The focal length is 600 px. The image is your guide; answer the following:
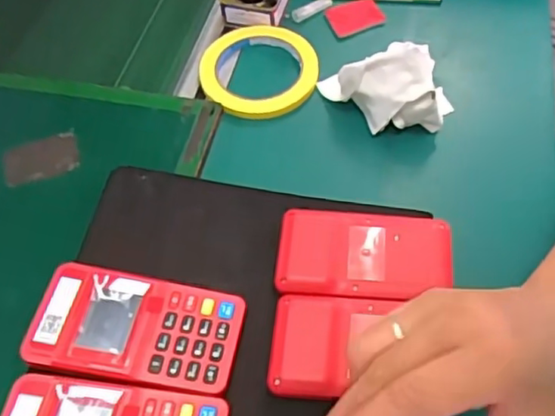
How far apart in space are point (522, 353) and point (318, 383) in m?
0.16

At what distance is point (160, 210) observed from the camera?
1.558 ft

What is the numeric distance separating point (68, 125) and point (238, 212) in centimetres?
18.5

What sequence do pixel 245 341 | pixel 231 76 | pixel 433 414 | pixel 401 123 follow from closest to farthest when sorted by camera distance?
pixel 433 414 → pixel 245 341 → pixel 401 123 → pixel 231 76

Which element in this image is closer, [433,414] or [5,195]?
[433,414]

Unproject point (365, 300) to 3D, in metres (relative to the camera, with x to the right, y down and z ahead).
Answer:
(0.062, 0.062, 0.419)

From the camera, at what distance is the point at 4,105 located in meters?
0.57

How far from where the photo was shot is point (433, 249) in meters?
0.43

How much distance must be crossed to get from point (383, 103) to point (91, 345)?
271 mm

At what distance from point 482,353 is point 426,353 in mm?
24

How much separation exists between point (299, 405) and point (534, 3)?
18.44 inches

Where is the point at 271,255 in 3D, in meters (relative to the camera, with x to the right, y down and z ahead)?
(-0.003, 0.033, 0.457)

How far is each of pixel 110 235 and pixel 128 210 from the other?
22 millimetres

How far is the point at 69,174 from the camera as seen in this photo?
1.702 ft

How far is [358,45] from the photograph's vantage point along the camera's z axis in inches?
22.77

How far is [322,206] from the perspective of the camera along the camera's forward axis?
47.1cm

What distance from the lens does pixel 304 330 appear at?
1.345 feet

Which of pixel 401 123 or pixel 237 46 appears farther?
pixel 237 46

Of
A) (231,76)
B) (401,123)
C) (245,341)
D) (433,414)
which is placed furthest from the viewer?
(231,76)

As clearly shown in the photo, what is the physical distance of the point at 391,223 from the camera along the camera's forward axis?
0.44m

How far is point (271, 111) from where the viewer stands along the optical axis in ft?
1.75

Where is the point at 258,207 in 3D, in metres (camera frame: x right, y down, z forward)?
(-0.012, -0.002, 0.472)
